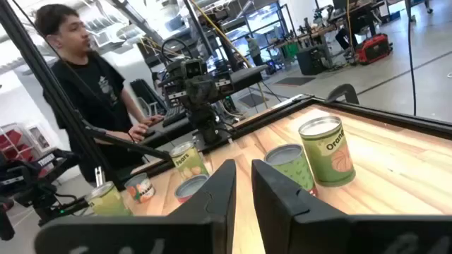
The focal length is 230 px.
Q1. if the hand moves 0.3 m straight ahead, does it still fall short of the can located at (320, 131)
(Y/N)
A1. N

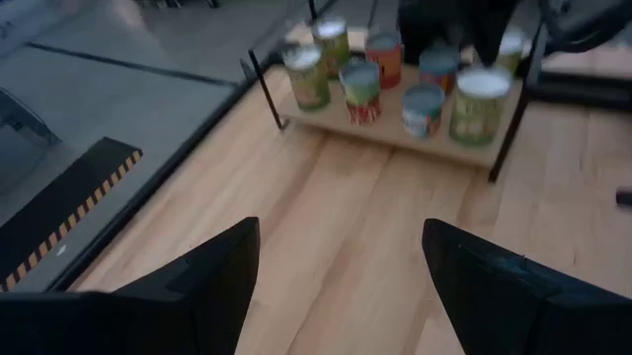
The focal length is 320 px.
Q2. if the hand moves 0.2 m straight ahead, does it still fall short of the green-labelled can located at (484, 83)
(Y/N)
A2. Y

